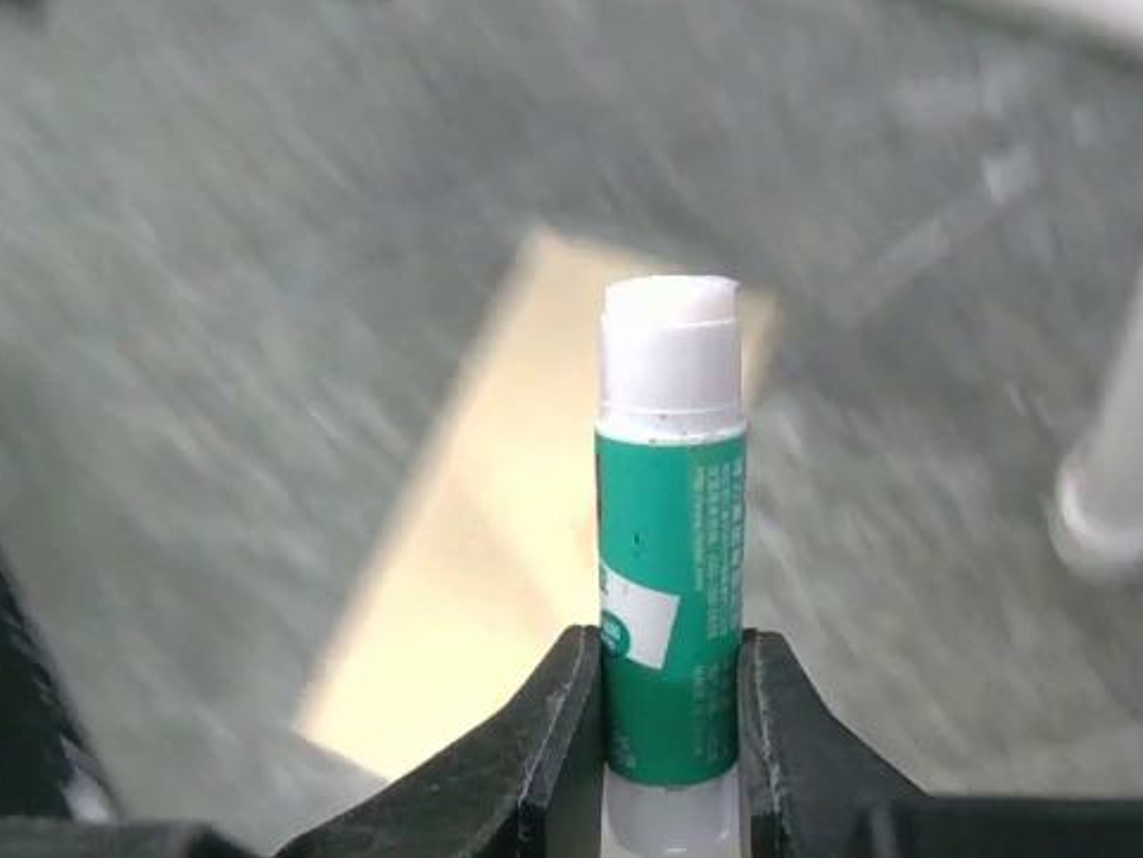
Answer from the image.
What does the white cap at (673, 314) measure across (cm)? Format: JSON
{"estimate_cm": 1.7}

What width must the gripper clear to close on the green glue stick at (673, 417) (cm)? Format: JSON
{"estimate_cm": 1.8}

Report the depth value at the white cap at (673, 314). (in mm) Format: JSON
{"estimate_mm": 120}

